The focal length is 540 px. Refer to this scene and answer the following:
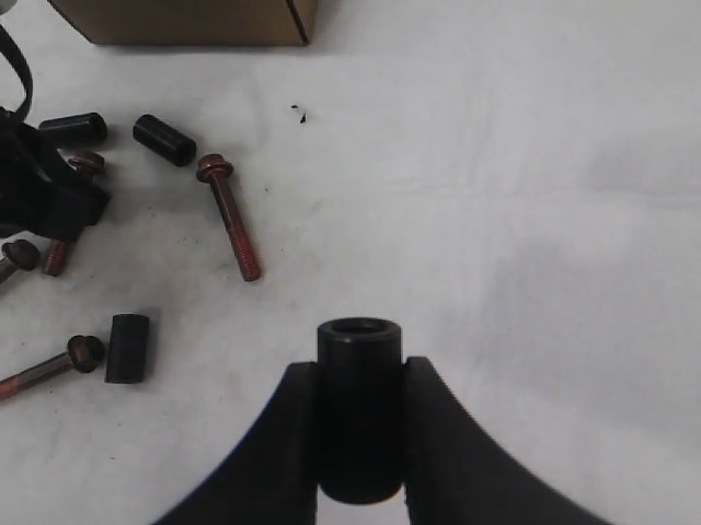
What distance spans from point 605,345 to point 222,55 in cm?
26.9

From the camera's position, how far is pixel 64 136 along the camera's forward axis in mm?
325

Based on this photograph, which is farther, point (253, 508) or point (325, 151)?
point (325, 151)

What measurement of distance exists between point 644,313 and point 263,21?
0.822 ft

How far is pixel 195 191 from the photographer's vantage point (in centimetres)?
31.0

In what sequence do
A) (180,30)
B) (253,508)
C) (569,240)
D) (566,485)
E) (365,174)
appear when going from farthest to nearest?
(180,30) > (365,174) > (569,240) > (566,485) > (253,508)

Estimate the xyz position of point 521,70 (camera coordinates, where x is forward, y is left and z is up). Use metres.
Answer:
(0.291, -0.090, 0.093)

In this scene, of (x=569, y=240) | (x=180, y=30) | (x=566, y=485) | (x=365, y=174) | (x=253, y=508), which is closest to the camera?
(x=253, y=508)

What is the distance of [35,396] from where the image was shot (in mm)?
292

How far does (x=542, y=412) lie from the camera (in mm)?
239

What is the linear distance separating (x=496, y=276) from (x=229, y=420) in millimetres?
149

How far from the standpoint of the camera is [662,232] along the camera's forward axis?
0.825ft

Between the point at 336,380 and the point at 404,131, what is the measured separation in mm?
213

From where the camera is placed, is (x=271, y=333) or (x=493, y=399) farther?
(x=271, y=333)

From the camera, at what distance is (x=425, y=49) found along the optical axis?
0.307 metres

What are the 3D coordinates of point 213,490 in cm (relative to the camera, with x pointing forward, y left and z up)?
(6.9, 1.8, -3.1)

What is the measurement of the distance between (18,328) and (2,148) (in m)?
0.134

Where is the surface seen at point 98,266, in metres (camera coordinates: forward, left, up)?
(0.308, 0.146, -0.013)

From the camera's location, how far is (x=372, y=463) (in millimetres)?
102

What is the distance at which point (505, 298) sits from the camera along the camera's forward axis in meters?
0.257

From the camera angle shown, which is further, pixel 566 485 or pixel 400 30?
pixel 400 30

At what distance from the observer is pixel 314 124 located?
1.008 ft

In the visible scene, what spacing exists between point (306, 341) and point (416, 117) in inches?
5.30
